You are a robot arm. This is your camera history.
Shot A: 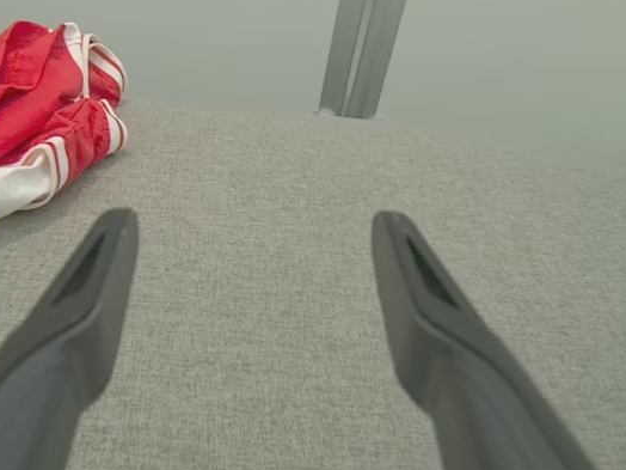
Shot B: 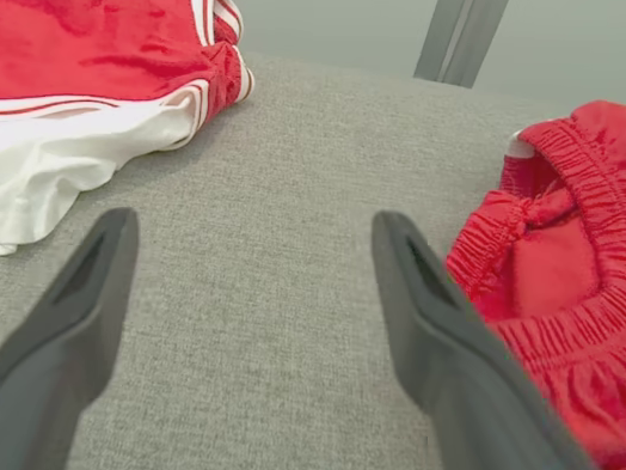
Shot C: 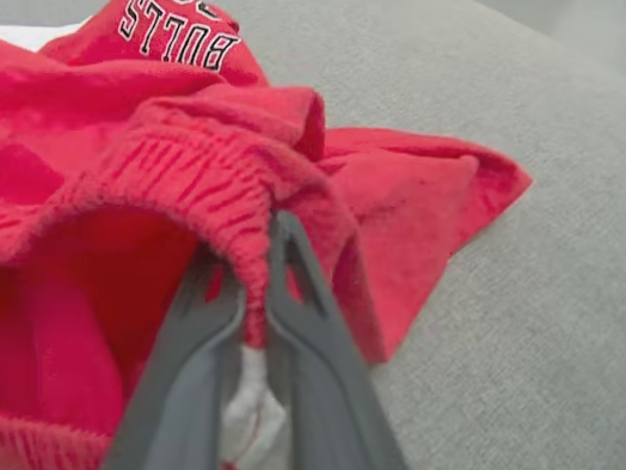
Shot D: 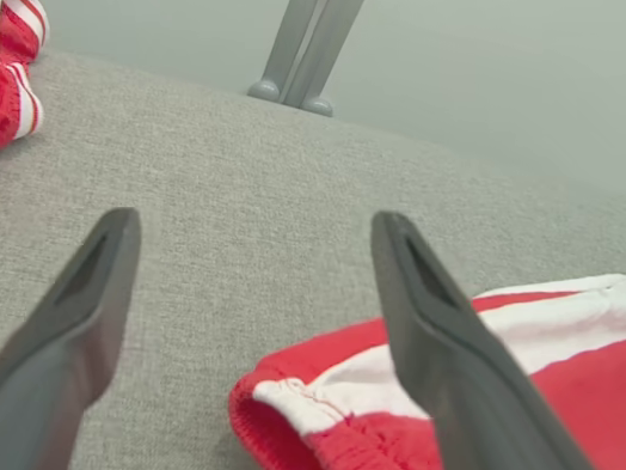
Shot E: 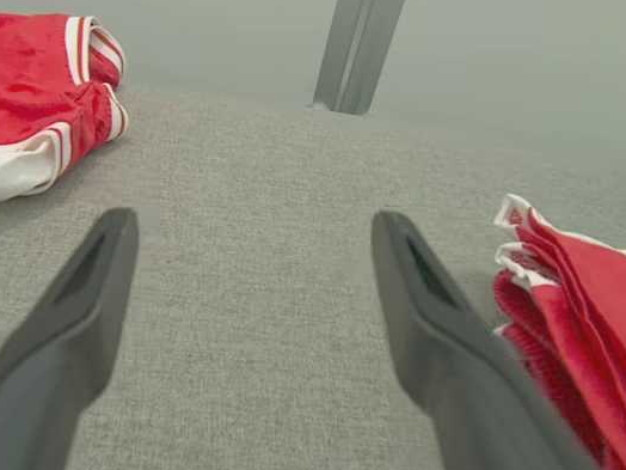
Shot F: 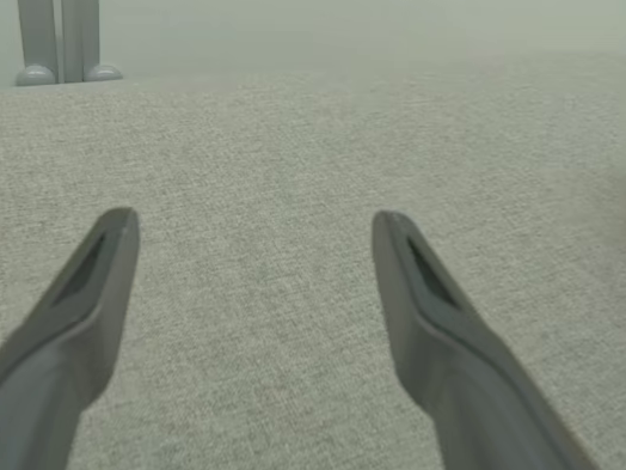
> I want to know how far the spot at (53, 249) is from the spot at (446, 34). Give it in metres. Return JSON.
{"result_m": 0.730}
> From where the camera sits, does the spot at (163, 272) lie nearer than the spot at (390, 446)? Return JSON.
{"result": false}
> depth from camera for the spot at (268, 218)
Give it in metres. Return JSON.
{"result_m": 0.229}
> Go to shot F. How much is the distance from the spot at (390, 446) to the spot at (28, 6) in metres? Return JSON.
{"result_m": 0.546}
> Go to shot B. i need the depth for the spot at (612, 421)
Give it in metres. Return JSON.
{"result_m": 0.195}
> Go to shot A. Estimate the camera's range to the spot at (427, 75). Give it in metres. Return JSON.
{"result_m": 0.766}
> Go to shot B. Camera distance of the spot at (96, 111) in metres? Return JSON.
{"result_m": 0.249}
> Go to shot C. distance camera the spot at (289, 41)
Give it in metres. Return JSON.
{"result_m": 0.387}
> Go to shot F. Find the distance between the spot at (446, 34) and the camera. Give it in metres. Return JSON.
{"result_m": 0.809}
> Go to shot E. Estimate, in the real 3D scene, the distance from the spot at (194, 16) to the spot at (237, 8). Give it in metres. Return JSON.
{"result_m": 0.054}
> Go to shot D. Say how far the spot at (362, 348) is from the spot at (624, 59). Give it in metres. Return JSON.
{"result_m": 0.710}
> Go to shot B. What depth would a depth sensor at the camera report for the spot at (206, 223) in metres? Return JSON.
{"result_m": 0.257}
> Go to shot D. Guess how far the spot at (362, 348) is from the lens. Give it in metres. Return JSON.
{"result_m": 0.207}
